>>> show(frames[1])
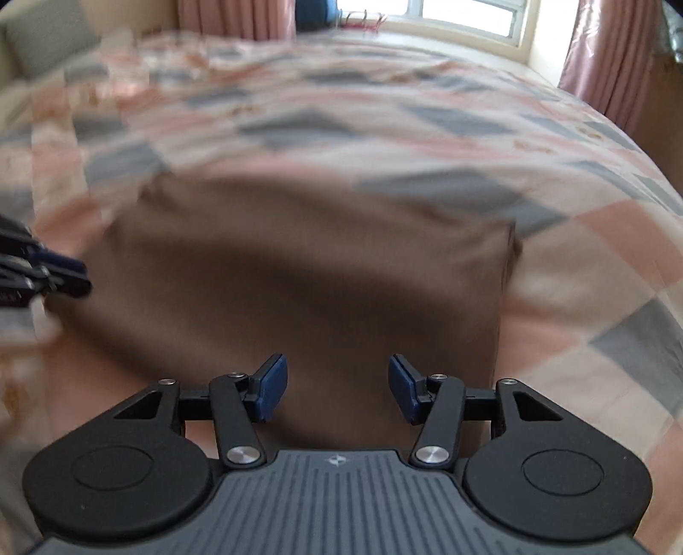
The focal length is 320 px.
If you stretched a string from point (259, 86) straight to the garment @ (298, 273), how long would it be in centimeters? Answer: 52.7cm
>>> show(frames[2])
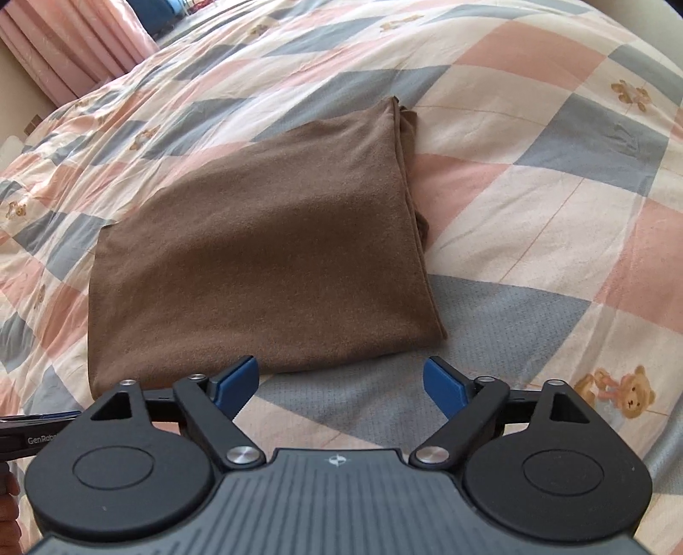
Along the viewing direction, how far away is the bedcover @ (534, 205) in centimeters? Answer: 20.9cm
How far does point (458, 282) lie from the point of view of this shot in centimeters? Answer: 20.7cm
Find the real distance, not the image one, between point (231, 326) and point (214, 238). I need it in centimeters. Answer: 7.9cm
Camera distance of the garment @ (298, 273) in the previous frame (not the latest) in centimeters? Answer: 21.7cm
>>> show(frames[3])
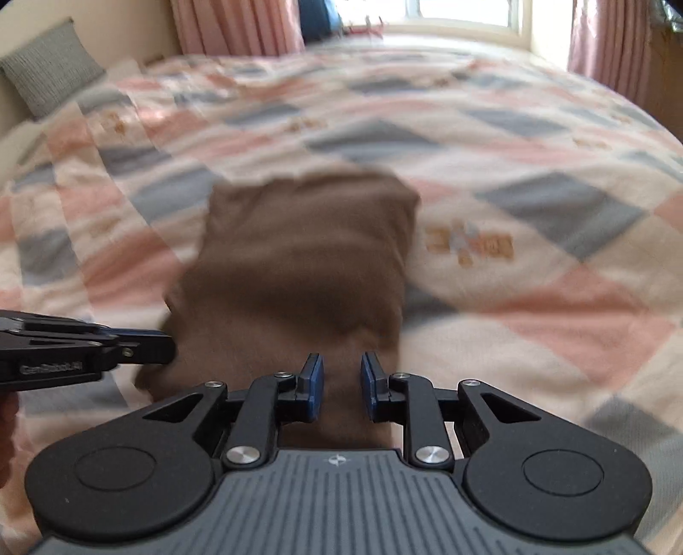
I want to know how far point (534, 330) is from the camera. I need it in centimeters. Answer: 20.9cm
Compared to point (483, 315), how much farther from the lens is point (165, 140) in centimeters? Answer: 32.6cm
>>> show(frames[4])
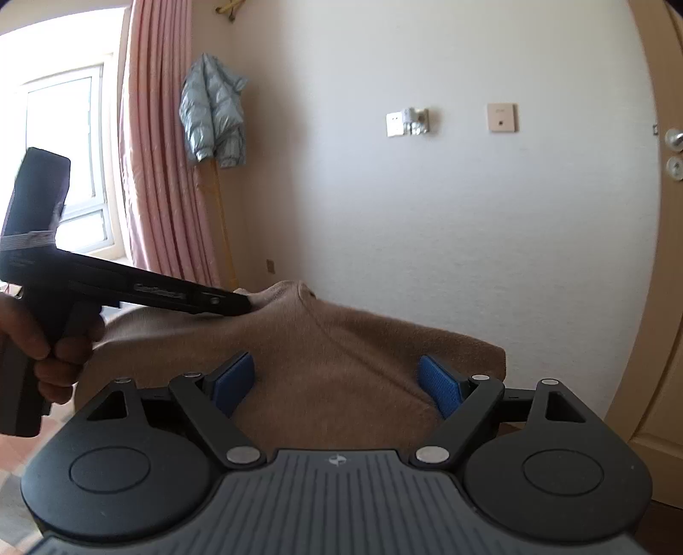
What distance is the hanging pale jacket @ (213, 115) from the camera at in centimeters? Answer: 137.2cm
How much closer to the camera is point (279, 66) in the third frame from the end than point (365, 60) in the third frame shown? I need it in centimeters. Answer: 31.4cm
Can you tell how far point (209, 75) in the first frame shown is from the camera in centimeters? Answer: 58.8cm
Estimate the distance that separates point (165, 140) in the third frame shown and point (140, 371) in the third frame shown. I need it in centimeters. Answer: 56.8cm
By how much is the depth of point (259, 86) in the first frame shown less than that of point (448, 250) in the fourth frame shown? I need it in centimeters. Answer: 52.6cm
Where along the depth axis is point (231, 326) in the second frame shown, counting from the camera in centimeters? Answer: 23.1cm
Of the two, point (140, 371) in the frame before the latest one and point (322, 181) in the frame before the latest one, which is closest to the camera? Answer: Point (140, 371) in the frame before the latest one
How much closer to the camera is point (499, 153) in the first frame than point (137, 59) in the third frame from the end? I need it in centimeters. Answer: 67.8cm
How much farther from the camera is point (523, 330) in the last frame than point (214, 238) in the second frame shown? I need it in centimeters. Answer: 66.5cm
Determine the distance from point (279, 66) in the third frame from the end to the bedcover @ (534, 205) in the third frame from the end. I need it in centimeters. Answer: 43.3cm
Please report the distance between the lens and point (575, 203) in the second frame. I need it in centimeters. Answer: 19.6cm
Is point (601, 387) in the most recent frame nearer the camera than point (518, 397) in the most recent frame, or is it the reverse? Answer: Point (518, 397) in the most recent frame
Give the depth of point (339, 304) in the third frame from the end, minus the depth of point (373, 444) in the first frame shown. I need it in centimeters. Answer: 5.3cm
